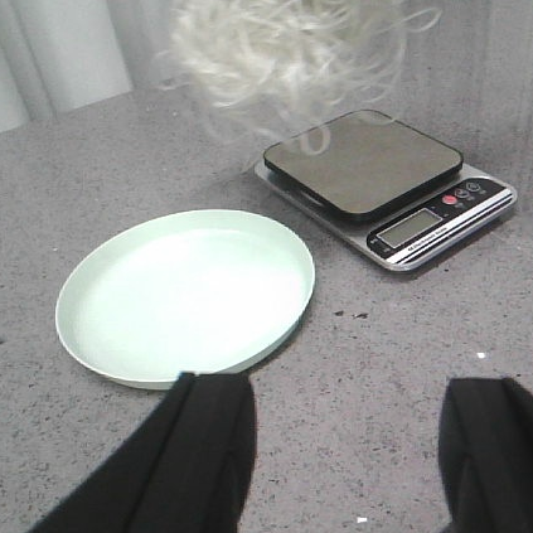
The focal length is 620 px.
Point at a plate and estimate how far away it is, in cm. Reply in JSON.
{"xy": [188, 295], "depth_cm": 46.0}
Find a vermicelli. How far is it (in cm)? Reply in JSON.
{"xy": [281, 56], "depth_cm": 37.6}
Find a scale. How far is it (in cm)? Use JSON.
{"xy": [382, 182], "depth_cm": 51.0}
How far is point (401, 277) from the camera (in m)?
0.472
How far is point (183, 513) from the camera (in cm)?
7.8
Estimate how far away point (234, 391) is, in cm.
10.3
